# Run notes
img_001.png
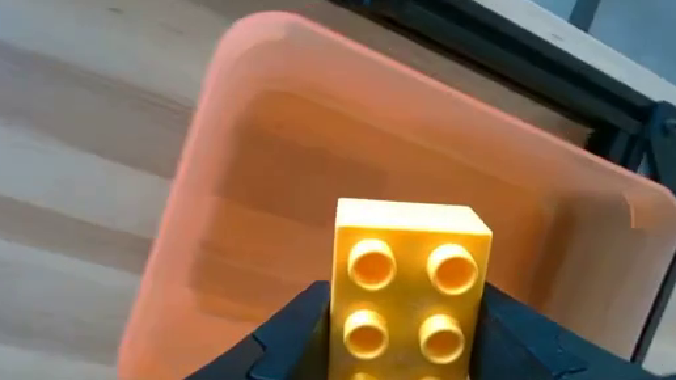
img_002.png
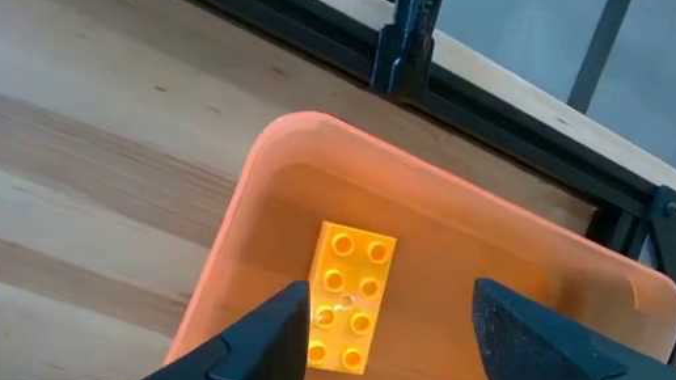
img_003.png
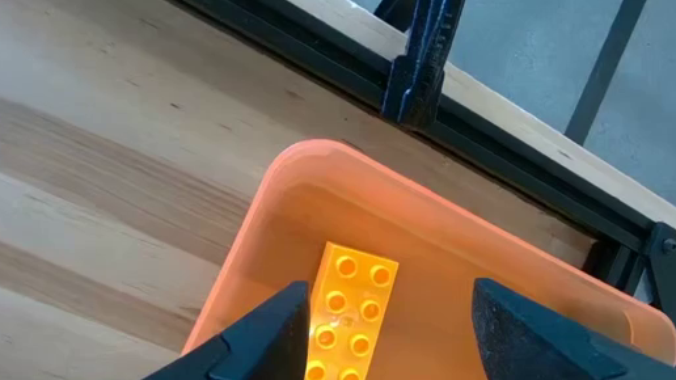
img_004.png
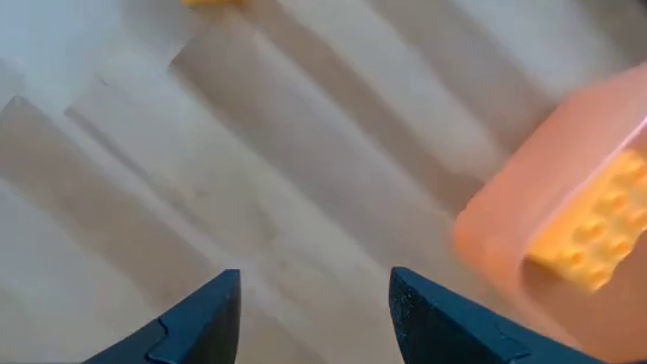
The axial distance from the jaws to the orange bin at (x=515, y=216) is 5 centimetres.
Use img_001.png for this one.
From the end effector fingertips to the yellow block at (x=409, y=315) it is 2 centimetres.
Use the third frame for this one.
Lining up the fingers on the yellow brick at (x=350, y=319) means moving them 1 centimetre left and 5 centimetres down.
